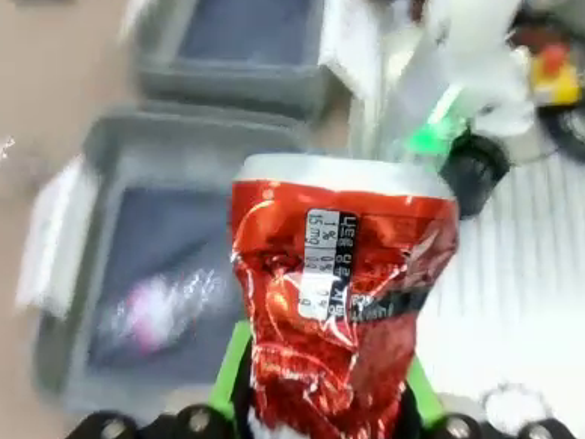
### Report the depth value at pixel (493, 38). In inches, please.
roughly 26.2 in

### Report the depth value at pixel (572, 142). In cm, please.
roughly 80.0 cm

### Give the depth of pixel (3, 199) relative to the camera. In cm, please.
roughly 58.7 cm

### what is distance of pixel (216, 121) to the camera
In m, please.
roughly 0.529 m

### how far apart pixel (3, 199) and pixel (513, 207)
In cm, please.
roughly 69.1 cm

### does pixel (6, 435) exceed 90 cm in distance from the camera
no

